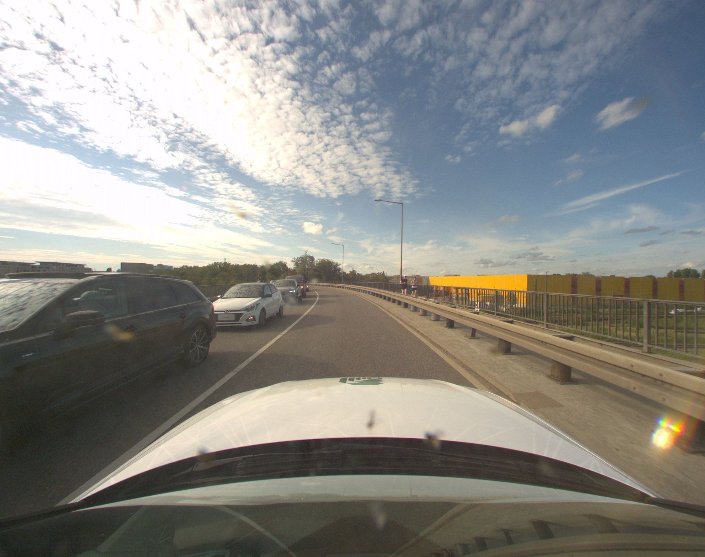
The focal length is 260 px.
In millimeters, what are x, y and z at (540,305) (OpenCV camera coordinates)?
(5417, 840, 7816)

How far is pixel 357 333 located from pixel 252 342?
9.17 ft

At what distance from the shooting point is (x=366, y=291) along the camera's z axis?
25962mm

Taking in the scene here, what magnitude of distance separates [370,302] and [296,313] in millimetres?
6287

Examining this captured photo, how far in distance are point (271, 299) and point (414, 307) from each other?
593cm

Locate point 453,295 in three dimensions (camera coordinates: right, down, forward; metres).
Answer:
(5.01, 0.96, 13.78)

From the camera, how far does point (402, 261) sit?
24661 millimetres

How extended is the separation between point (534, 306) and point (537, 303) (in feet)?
0.40

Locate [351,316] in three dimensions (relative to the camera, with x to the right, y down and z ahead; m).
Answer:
(-0.25, 1.60, 10.90)

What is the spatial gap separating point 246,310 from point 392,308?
683 centimetres

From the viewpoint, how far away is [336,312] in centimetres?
1212

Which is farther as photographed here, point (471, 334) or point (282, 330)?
point (282, 330)

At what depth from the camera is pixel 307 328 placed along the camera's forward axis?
27.6ft

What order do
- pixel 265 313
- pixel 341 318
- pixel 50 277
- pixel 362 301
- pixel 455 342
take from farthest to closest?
1. pixel 362 301
2. pixel 341 318
3. pixel 265 313
4. pixel 455 342
5. pixel 50 277

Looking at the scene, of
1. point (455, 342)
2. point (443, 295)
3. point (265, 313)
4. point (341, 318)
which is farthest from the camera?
point (443, 295)

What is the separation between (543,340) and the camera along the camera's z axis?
347cm

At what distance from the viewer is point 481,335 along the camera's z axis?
21.1 ft

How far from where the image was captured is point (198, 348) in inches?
190

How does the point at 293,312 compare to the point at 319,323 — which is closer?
the point at 319,323

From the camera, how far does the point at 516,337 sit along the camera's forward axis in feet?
13.5

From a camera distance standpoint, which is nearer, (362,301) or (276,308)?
(276,308)

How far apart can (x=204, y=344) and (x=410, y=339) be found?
4472mm

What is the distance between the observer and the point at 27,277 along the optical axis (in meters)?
3.26
